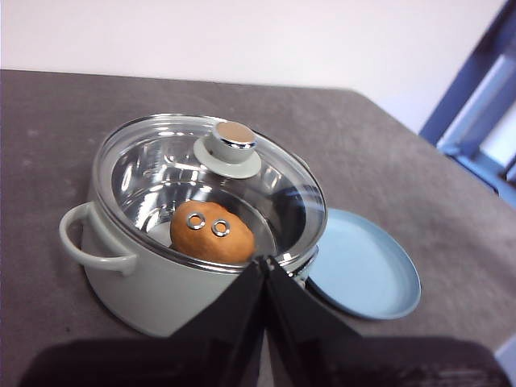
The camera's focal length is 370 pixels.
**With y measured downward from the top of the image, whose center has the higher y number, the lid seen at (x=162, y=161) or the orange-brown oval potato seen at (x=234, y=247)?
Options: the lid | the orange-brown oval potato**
the orange-brown oval potato

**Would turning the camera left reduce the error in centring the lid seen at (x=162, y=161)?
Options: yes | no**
yes

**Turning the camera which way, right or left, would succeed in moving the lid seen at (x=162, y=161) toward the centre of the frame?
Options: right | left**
left

